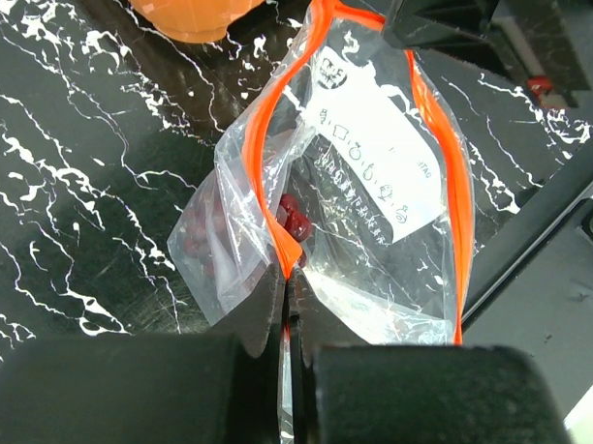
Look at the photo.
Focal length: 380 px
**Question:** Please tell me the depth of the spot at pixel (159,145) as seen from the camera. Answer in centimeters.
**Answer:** Somewhere near 33.7 cm.

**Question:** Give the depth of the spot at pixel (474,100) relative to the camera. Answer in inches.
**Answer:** Around 15.0 in.

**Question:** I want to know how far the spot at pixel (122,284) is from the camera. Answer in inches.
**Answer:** Somewhere near 12.4 in.

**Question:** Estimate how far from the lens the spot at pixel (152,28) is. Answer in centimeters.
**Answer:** Roughly 35.3 cm.

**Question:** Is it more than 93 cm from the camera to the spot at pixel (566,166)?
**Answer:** no

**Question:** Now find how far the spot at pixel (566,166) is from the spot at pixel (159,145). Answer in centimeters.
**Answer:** Estimated: 40.1 cm.

